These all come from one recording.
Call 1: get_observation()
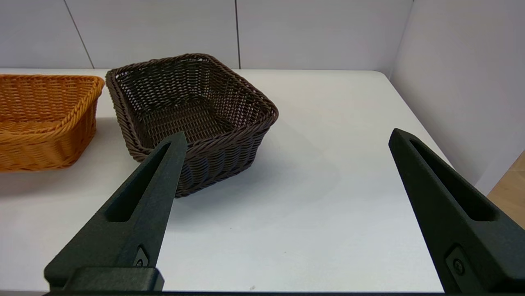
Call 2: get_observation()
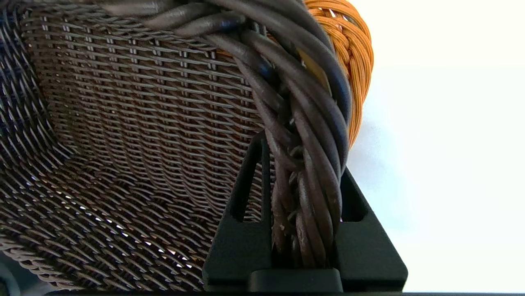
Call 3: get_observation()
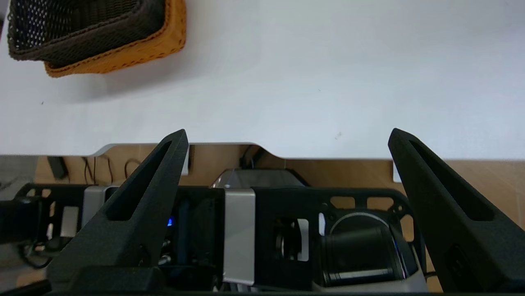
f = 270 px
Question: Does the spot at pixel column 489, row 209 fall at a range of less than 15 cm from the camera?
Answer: yes

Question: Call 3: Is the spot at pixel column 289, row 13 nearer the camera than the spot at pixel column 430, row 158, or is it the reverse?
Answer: The spot at pixel column 430, row 158 is closest.

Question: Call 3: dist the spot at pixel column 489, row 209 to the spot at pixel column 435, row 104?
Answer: About 31.5 cm, straight-line.

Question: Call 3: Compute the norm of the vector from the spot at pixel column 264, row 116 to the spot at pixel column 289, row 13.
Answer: approx 18.1 cm

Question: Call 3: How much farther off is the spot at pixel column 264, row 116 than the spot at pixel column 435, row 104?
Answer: About 8.0 cm.

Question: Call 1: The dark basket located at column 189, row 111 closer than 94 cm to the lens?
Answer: yes

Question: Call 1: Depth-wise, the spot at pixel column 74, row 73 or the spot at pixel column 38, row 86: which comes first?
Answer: The spot at pixel column 38, row 86 is the nearer one.

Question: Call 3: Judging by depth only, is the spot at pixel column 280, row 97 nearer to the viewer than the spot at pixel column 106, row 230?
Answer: no

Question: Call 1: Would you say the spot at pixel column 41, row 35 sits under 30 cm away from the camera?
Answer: no

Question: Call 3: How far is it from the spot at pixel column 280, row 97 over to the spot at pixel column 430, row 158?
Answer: It's about 33.1 cm.

